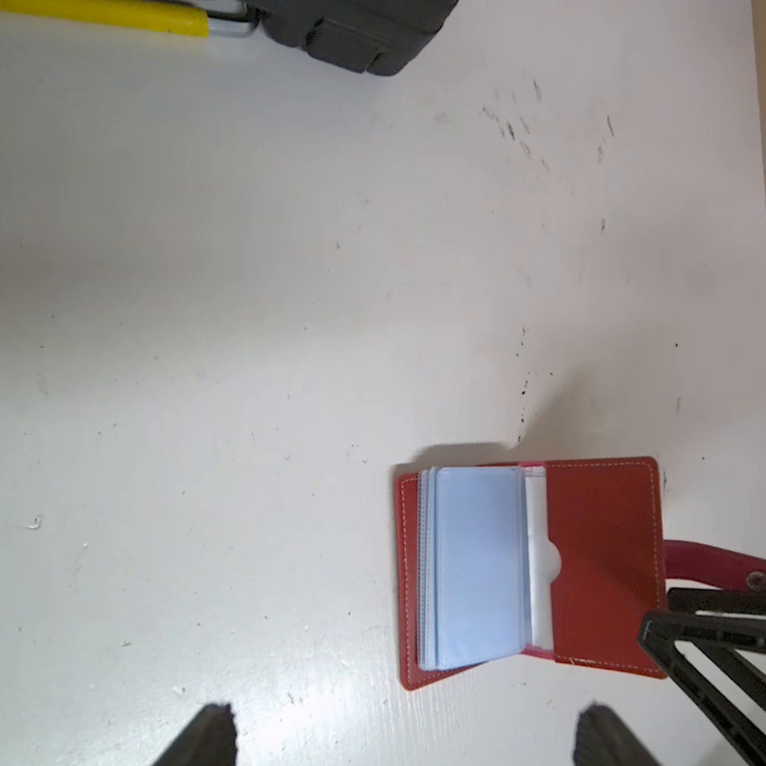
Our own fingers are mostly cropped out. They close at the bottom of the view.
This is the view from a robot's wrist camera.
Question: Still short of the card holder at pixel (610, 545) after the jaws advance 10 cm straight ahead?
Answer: Yep

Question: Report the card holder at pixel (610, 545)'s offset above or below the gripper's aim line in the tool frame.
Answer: You'd move 7.5 cm down.

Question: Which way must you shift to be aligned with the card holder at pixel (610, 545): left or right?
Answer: The card holder at pixel (610, 545)? right.

